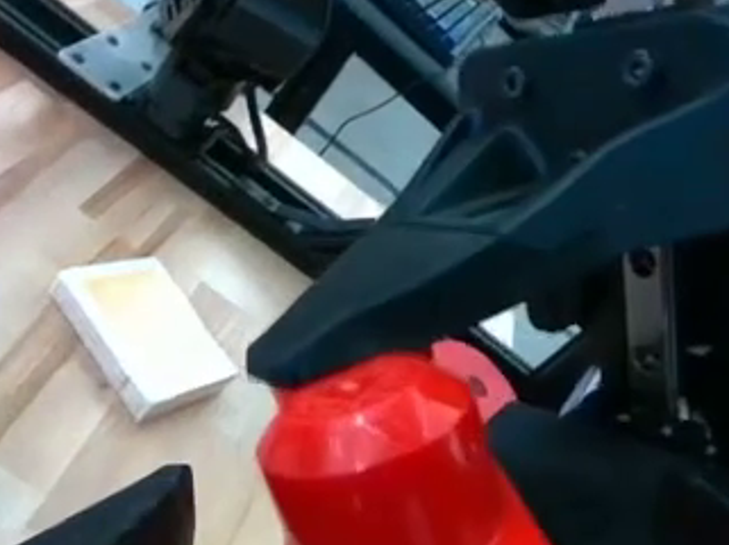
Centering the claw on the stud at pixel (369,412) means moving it 9 mm to the left and 23 mm up.
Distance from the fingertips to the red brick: 33 mm.
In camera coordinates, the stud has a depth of 79 mm.
